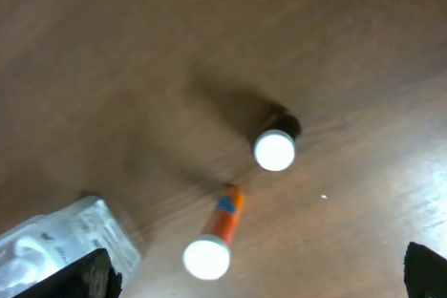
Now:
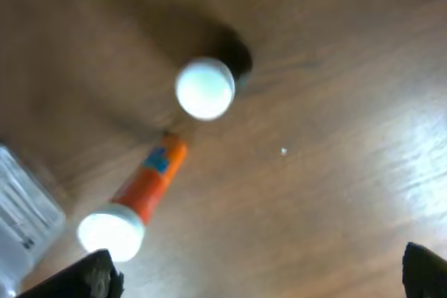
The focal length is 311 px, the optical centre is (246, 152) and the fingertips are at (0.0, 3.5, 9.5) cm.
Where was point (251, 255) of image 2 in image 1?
[298, 292]
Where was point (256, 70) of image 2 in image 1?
[302, 134]
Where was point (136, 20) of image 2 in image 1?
[208, 100]
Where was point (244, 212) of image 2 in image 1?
[291, 251]
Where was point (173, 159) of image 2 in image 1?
[237, 205]
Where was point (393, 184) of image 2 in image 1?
[420, 223]
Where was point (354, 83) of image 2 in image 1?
[378, 140]
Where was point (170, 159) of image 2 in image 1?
[236, 205]
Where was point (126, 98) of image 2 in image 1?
[198, 158]
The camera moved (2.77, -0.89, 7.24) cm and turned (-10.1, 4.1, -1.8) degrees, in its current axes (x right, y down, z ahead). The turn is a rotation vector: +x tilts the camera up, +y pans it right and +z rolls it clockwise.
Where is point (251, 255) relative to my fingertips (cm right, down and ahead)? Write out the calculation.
Same point in image 1: (298, 292)
Lens distortion: small
Without the rotation = (298, 292) rotated by (10.1, -4.1, 1.8) degrees = (270, 231)
Disparity in y = 231 - 255 = -24 px
Pixels from centre = 231 - 152 = 79 px
Depth = (focal length * move down - pixels from centre * move ahead) / disparity = (311 * (-0.89) - 79 * 7.24) / (-24) = (-276.79 - 571.96) / (-24) = -848.75 / (-24) = 35.4 cm
Right of the camera = (x - centre x) * depth / focal length = (251 - 246) * 35.4 / 311 = 0.6 cm
Down from the camera = (y - centre y) * depth / focal length = (255 - 152) * 35.4 / 311 = 11.7 cm
Offset = (right, down, depth) - fingertips = (0.6, 11.7, 35.4) - (0.0, 3.5, 9.5) = (0.6, 8.2, 25.9) cm
Between the fingers? no
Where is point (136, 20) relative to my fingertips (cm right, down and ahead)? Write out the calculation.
Same point in image 1: (208, 100)
Lens distortion: small
Without the rotation = (208, 100) rotated by (10.1, -4.1, 1.8) degrees = (185, 39)
Disparity in x = 185 - 136 = 49 px
Pixels from centre = 185 - 246 = -61 px
Depth = (focal length * move right - pixels from centre * move ahead) / disparity = (311 * 2.77 - (-61) * 7.24) / 49 = (861.47 - (-441.64)) / 49 = 1303.11 / 49 = 26.6 cm
Right of the camera ≈ -9.5 cm
Down from the camera ≈ -11.4 cm
Offset = (right, down, depth) - fingertips = (-9.5, -11.4, 26.6) - (0.0, 3.5, 9.5) = (-9.5, -14.9, 17.1) cm
Between the fingers? no
